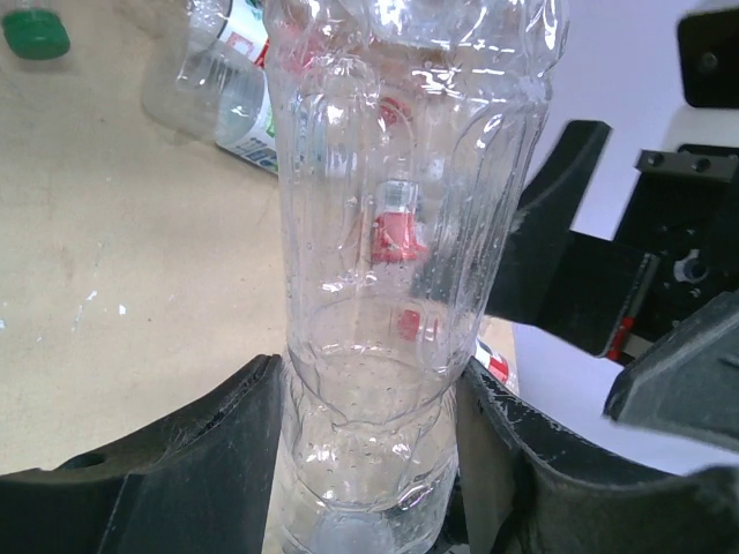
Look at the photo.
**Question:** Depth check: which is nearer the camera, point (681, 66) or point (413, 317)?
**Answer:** Point (413, 317) sits closer.

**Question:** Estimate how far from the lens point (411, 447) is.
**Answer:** That's 0.132 meters.

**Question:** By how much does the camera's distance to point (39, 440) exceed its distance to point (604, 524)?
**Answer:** Close to 0.270 meters.

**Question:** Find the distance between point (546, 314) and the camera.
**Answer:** Maybe 0.228 meters.

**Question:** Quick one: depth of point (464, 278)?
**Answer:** 0.106 meters or so.

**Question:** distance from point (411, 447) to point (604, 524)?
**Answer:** About 0.089 meters.

